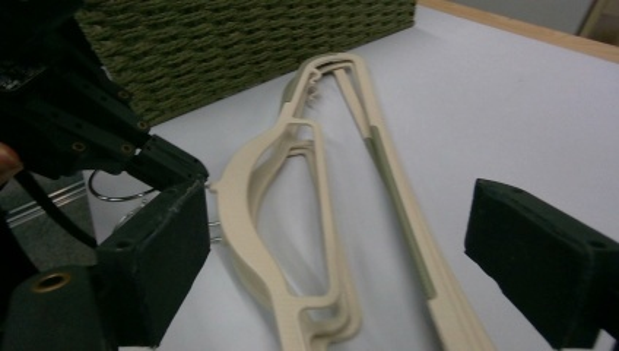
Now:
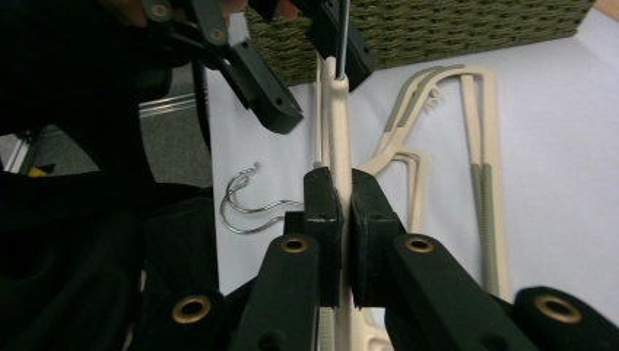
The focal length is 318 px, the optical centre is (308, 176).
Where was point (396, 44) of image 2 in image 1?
[265, 56]
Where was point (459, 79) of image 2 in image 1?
[333, 75]
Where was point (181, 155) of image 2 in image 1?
[89, 248]
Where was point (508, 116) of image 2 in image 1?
[383, 93]
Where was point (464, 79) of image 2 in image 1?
[338, 74]
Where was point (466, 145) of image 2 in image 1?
[354, 125]
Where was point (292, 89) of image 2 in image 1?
[174, 121]
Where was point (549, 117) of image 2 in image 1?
[416, 86]
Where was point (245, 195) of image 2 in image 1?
hidden
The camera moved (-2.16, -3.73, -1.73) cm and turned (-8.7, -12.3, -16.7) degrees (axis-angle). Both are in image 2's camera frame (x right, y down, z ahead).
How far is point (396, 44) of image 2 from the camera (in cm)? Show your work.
In image 1: (265, 56)
Lens distortion: small
Without the rotation = (265, 56) rotated by (8.7, 12.3, 16.7) degrees = (379, -1)
Shift in y = -1 - 44 = -45 px
Pixels from centre = -1 - 176 = -177 px
Depth = (focal length * move down - pixels from centre * move ahead) / shift = (318 * (-3.73) - (-177) * (-1.73)) / (-45) = (-1186.14 - 306.21) / (-45) = -1492.35 / (-45) = 33.2 cm
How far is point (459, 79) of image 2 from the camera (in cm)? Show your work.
In image 1: (333, 75)
Lens distortion: small
Without the rotation = (333, 75) rotated by (8.7, 12.3, 16.7) degrees = (447, 36)
Shift in y = 36 - 79 = -43 px
Pixels from centre = 36 - 176 = -140 px
Depth = (focal length * move down - pixels from centre * move ahead) / shift = (318 * (-3.73) - (-140) * (-1.73)) / (-43) = (-1186.14 - 242.2) / (-43) = -1428.34 / (-43) = 33.2 cm
